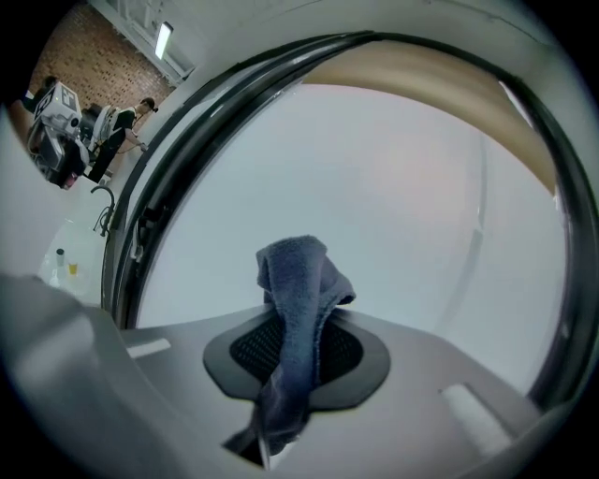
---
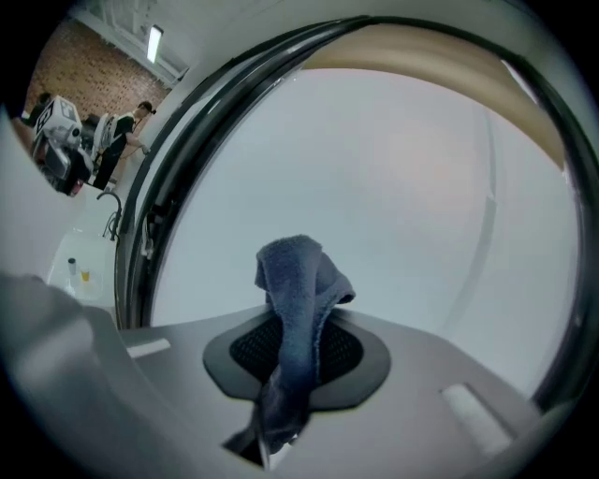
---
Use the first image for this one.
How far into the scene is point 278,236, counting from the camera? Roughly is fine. ~0.16 m.
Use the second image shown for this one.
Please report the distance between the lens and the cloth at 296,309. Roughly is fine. ~0.08 m.
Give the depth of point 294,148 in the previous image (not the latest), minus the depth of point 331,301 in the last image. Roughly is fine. 0.10 m.
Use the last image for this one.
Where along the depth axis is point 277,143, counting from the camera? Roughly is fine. ~0.19 m.
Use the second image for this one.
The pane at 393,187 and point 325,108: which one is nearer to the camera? The pane at 393,187.
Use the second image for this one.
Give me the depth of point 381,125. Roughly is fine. ~0.14 m.
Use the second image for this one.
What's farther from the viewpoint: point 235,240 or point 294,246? Point 235,240.
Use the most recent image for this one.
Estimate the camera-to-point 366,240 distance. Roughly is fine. ~0.12 m.
